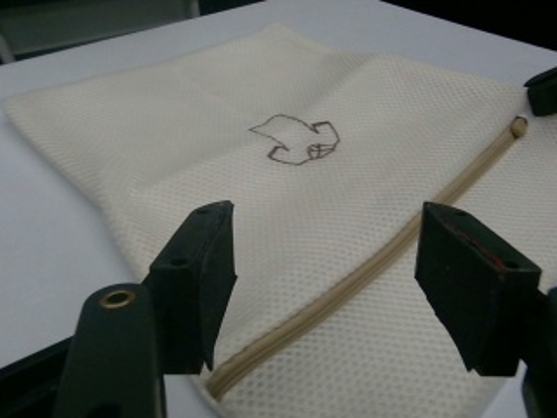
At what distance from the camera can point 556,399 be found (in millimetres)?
60

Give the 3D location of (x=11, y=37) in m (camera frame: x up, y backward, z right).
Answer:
(0.589, -1.320, -0.917)

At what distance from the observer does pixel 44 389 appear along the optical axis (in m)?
0.066

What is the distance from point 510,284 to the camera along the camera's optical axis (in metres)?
0.068

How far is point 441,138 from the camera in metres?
0.288

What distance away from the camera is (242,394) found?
0.157 meters

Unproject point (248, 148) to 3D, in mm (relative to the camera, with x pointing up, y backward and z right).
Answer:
(44, -276, -22)

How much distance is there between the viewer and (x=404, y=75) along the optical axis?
13.51 inches

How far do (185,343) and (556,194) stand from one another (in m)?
0.272

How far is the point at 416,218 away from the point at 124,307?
0.644ft

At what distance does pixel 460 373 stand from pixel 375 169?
0.468ft

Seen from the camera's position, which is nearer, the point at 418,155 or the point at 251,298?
the point at 251,298

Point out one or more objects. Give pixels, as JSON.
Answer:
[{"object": "mesh", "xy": [314, 201]}]

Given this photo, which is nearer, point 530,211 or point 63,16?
point 530,211

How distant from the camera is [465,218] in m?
0.090

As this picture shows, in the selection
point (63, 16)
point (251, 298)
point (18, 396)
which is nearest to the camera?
point (18, 396)

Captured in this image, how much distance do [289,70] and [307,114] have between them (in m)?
0.084

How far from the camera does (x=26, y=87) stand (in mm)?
352
